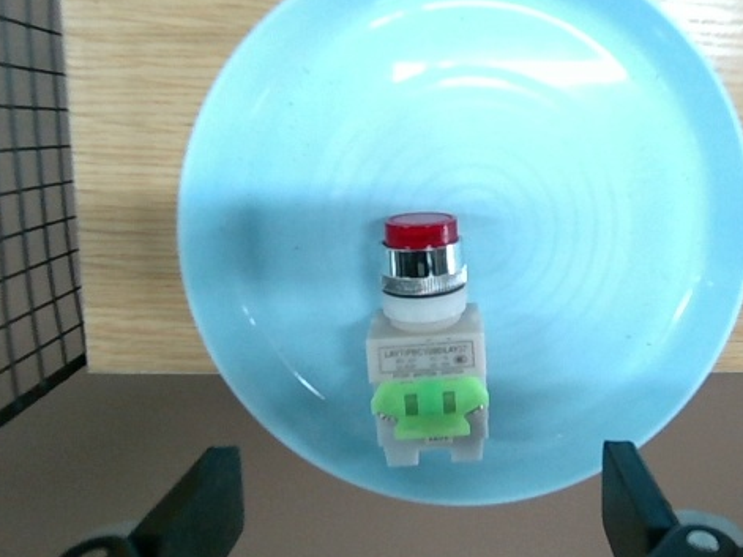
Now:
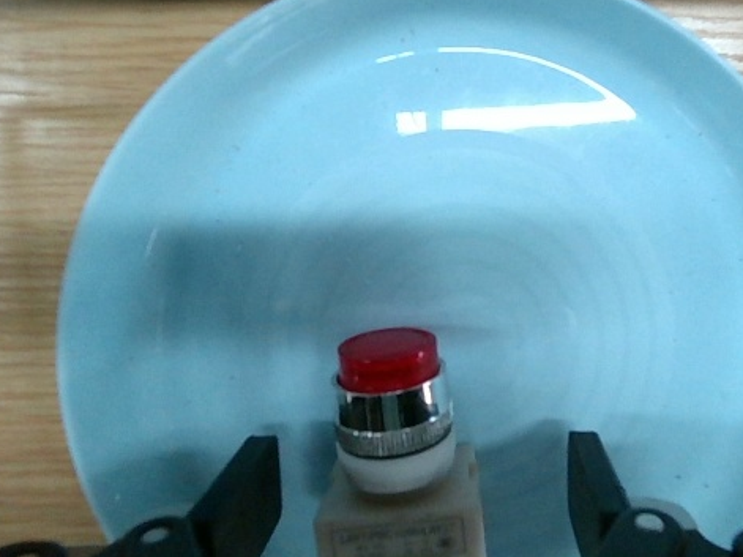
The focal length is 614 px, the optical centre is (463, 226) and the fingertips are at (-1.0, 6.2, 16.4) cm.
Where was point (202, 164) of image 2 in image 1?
[282, 82]
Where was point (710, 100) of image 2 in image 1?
[665, 52]
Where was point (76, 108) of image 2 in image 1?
[183, 35]
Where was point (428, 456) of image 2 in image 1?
[449, 298]
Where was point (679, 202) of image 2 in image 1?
[639, 128]
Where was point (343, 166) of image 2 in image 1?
[387, 89]
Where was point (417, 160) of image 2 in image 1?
[444, 88]
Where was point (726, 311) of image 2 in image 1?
[670, 213]
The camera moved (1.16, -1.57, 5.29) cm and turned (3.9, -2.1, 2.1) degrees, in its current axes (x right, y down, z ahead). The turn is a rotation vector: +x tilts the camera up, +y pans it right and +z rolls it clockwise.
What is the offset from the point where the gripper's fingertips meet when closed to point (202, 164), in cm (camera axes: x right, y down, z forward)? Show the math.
Same point in image 1: (282, 82)
Lens distortion: small
Without the rotation = (282, 82) rotated by (-3.9, 2.1, -2.1) degrees = (304, 133)
Shift in x = 304 - 202 = 102 px
Pixels from centre = 304 - 463 = -159 px
Depth = (focal length × move right - pixels from centre × move ahead) / shift = (614 × 1.16 - (-159) × 5.29) / 102 = (712.24 - (-841.11)) / 102 = 1553.35 / 102 = 15.2 cm
Right of the camera = (x - centre x) × depth / focal length = (202 - 463) × 15.2 / 614 = -6.5 cm
Down from the camera = (y - centre y) × depth / focal length = (164 - 226) × 15.2 / 614 = -1.5 cm
From the fingertips = (right, down, depth) - fingertips = (-6.5, -1.5, 15.2) - (-1.0, 6.2, 16.4) = (-5.5, -7.7, -1.2) cm
Between the fingers? no
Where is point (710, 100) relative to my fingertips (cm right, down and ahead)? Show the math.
Same point in image 1: (665, 52)
Lens distortion: small
Without the rotation = (665, 52) rotated by (-3.9, 2.1, -2.1) degrees = (681, 87)
Shift in x = 681 - 710 = -29 px
Pixels from centre = 681 - 463 = 218 px
Depth = (focal length × move right - pixels from centre × move ahead) / shift = (614 × 1.16 - 218 × 5.29) / (-29) = (712.24 - 1153.22) / (-29) = -440.98 / (-29) = 15.2 cm
Right of the camera = (x - centre x) × depth / focal length = (710 - 463) × 15.2 / 614 = 6.1 cm
Down from the camera = (y - centre y) × depth / focal length = (100 - 226) × 15.2 / 614 = -3.1 cm
From the fingertips = (right, down, depth) - fingertips = (6.1, -3.1, 15.2) - (-1.0, 6.2, 16.4) = (7.1, -9.3, -1.2) cm
Between the fingers? no
